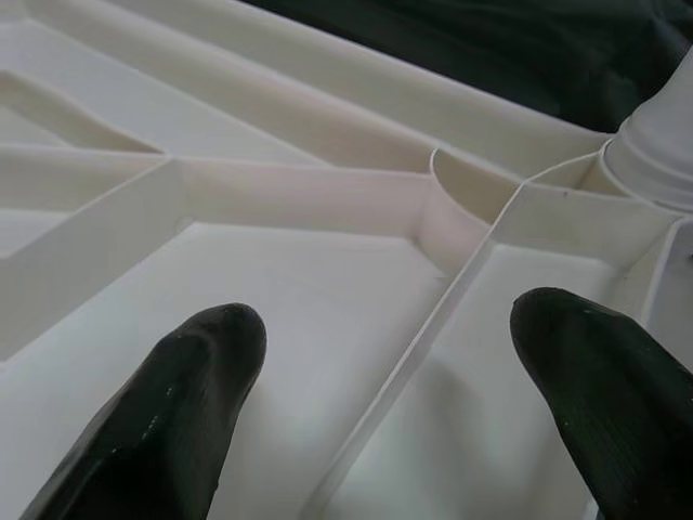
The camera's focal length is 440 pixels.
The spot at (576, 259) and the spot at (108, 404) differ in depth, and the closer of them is the spot at (108, 404).
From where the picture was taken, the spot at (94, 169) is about 158 mm away.
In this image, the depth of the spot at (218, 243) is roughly 181 mm.
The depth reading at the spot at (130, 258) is 168 mm.
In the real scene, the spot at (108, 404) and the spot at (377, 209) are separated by 133 mm, point to point.
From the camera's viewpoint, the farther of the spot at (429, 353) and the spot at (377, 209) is the spot at (377, 209).
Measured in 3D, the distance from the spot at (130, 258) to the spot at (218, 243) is 34 mm.
